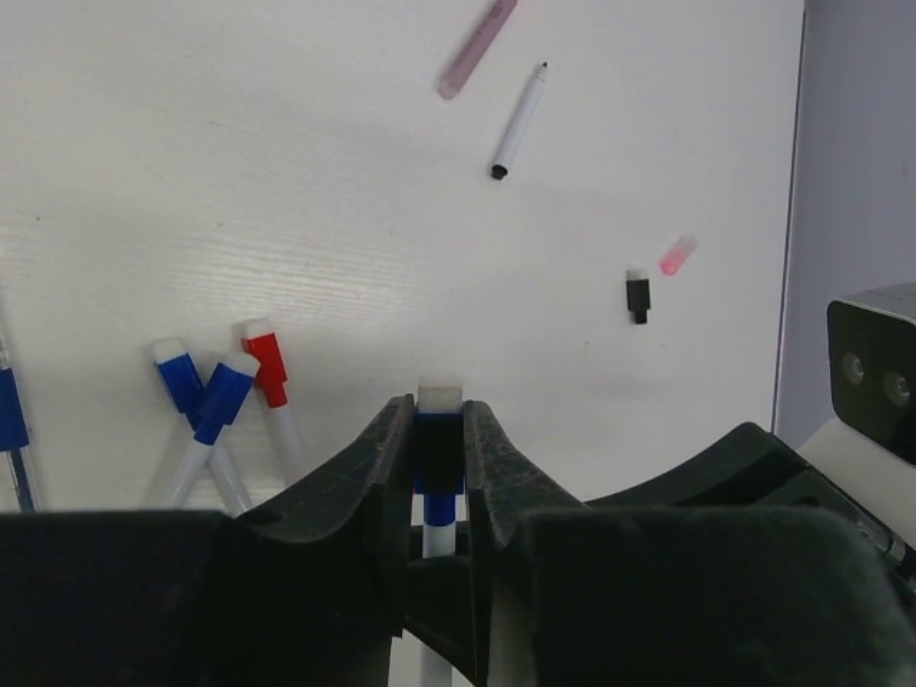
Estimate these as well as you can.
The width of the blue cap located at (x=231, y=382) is 1.7 centimeters.
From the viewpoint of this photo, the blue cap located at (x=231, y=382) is 22.9 centimeters away.
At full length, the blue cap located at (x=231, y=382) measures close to 4.0 centimeters.
